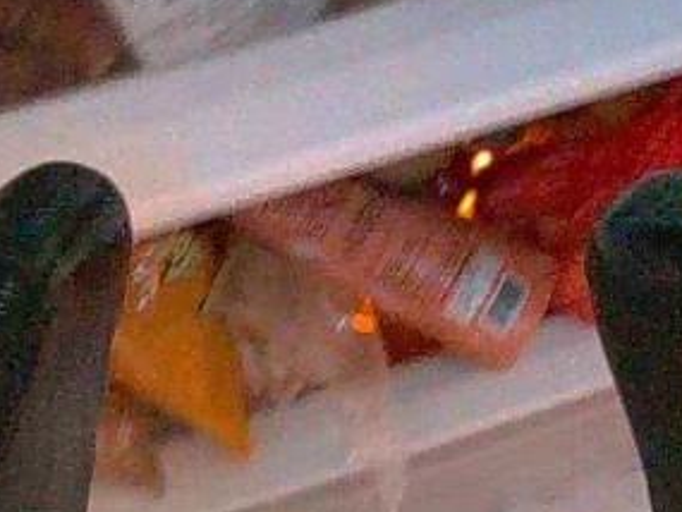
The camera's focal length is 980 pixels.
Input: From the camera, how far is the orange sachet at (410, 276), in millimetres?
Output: 380 millimetres
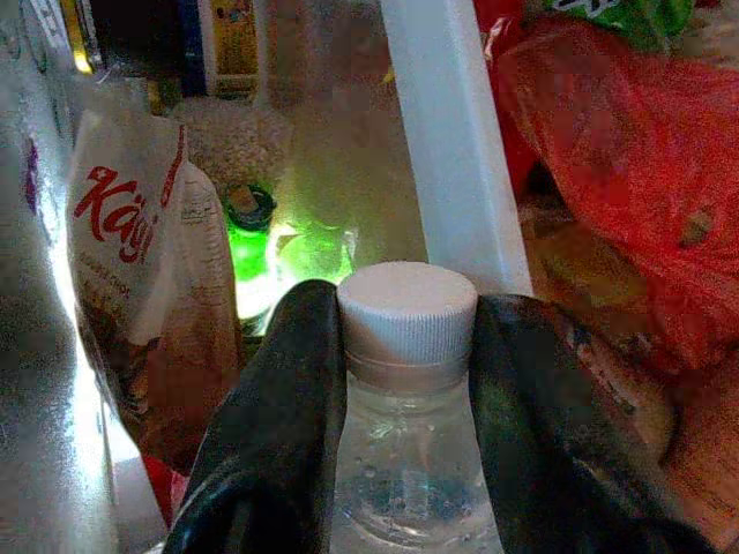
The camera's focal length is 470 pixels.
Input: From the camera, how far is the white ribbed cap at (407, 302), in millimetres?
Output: 88 millimetres
